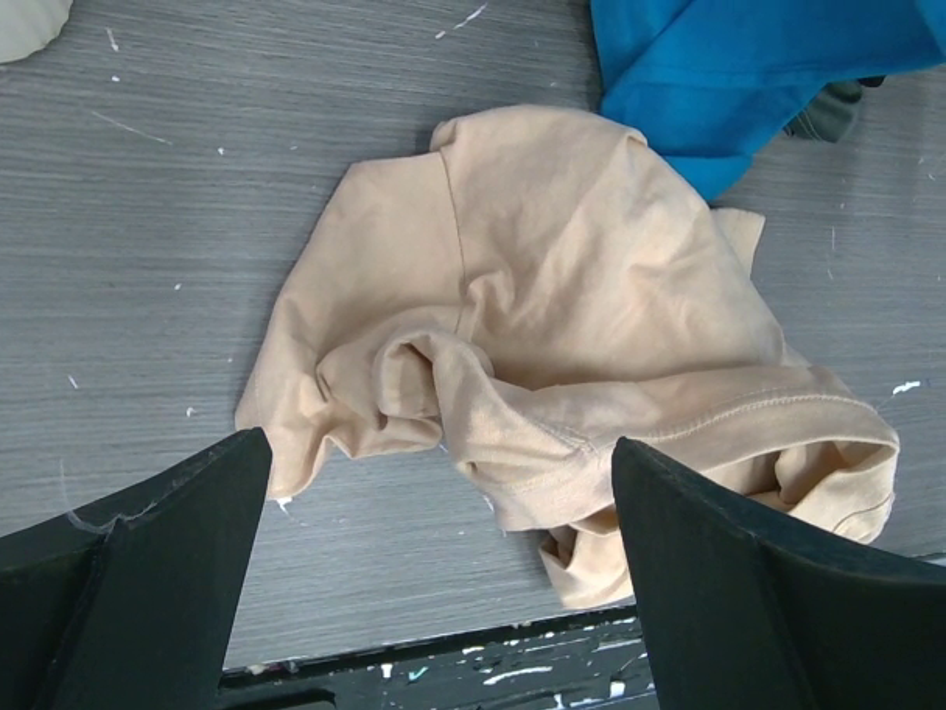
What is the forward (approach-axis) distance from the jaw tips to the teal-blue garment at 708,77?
26.1 cm
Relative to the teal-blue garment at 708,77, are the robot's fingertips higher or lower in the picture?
lower
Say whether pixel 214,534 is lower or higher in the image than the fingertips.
lower
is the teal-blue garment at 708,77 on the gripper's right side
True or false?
true
